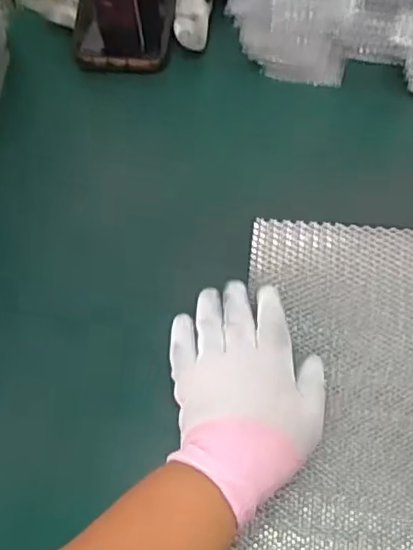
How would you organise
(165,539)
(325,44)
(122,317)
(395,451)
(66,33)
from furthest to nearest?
(66,33), (325,44), (122,317), (395,451), (165,539)

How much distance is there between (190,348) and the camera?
427mm

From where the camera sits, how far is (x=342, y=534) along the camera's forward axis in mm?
358

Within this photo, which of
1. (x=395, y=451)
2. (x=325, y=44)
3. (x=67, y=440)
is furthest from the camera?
(x=325, y=44)

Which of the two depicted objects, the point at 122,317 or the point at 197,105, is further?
the point at 197,105

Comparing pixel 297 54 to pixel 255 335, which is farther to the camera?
pixel 297 54

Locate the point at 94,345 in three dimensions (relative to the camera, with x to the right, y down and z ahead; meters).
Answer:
(-0.085, 0.057, 0.481)

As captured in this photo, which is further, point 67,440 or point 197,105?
point 197,105

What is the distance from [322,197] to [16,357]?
0.31m

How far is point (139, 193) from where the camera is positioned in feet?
1.89

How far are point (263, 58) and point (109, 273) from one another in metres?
0.23

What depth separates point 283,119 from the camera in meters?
0.60

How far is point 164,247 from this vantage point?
0.55 meters

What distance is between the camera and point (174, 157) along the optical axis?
0.60m

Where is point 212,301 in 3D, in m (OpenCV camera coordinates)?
(0.005, 0.021, 0.449)

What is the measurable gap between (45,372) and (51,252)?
0.340 feet

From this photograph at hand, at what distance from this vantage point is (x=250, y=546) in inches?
14.14

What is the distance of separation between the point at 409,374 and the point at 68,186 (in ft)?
1.07

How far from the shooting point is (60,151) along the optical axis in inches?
22.66

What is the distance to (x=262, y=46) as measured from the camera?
0.57 m

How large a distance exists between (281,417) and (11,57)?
16.51 inches

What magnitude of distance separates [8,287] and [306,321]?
0.23 meters

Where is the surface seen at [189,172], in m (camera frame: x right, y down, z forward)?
(-0.013, -0.086, 0.594)
